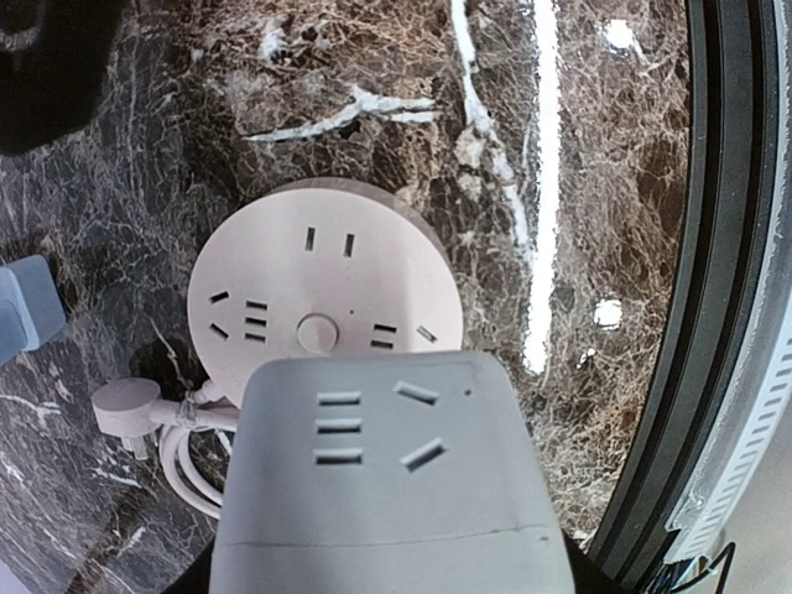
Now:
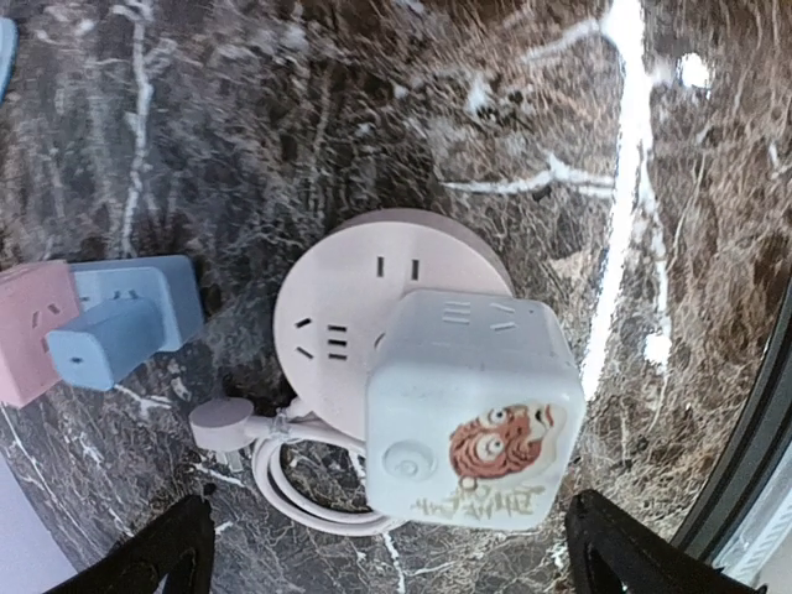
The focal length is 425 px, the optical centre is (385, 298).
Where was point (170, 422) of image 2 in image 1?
[64, 428]
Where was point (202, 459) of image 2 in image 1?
[99, 463]
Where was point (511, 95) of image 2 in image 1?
[305, 34]
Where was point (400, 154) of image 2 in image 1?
[202, 116]
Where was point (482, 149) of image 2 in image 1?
[279, 94]
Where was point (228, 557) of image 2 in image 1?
[154, 565]
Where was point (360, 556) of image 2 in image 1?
hidden
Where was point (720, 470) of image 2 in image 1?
[648, 422]
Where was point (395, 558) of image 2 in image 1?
hidden
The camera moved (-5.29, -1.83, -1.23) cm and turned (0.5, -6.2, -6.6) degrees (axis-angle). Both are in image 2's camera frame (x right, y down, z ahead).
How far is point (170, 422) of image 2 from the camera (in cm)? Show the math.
Match in image 1: (64, 428)
Lens distortion: too large to triangulate
Depth by eye ≈ 24.9 cm
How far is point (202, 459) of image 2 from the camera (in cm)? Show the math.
Match in image 1: (99, 463)
Lens distortion: too large to triangulate
Depth by eye ≈ 25.6 cm
